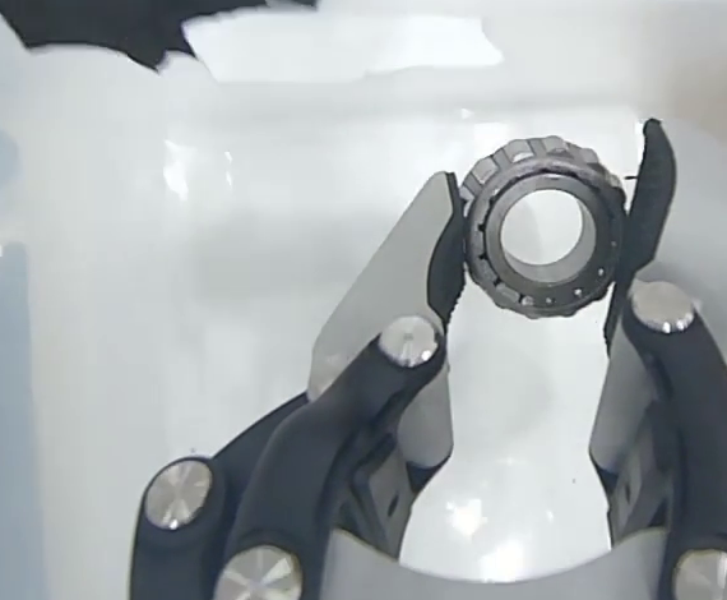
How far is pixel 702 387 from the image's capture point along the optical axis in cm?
7.4

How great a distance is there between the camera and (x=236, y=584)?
69 millimetres

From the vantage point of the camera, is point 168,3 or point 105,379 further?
point 105,379

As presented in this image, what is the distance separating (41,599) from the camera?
0.819ft

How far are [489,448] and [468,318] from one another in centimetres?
4.6

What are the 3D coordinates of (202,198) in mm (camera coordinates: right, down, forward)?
(-55, -35, 225)

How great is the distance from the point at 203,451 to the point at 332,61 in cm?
14.1

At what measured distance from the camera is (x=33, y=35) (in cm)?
14.0

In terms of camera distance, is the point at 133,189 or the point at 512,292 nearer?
the point at 512,292

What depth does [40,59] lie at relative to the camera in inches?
5.92

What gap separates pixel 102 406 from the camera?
23.8 centimetres

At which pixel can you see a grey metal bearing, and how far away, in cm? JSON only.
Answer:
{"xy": [543, 299], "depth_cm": 12.3}

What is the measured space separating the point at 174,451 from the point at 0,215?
99mm

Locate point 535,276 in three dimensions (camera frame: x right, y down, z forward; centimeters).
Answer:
(3.3, -0.4, 12.3)

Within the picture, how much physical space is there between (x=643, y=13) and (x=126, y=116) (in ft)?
0.577

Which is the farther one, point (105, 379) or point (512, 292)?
point (105, 379)

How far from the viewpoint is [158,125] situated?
223mm

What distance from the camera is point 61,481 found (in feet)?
0.798
